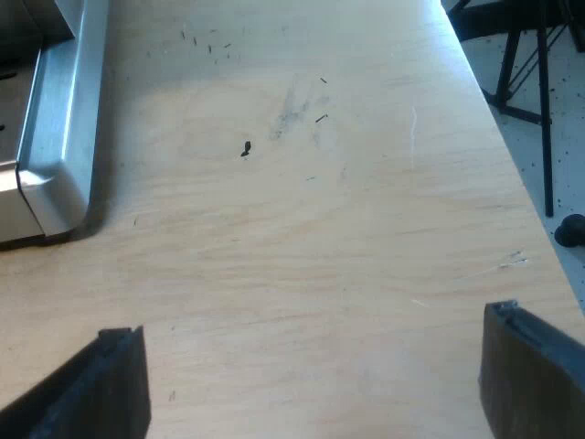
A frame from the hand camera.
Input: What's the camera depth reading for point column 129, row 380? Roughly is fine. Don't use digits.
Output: Ninety-six millimetres.
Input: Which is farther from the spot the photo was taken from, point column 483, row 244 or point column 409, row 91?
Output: Point column 409, row 91.
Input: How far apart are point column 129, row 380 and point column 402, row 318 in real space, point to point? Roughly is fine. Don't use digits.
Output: Two hundred twenty-three millimetres.
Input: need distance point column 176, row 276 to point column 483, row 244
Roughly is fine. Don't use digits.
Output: One hundred eighty millimetres.
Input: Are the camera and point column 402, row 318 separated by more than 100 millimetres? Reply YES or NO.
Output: YES.
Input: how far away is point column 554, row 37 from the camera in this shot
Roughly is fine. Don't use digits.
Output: One thousand five hundred three millimetres.
